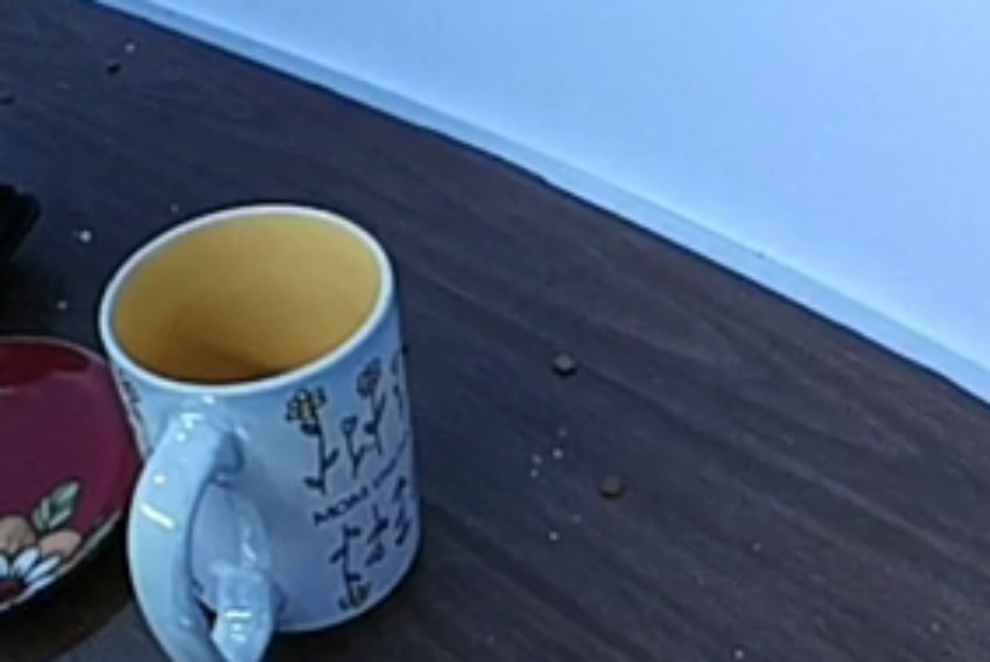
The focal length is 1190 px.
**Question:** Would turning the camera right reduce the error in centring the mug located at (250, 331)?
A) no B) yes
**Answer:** A

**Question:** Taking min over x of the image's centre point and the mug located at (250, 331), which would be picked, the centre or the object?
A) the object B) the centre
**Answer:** A

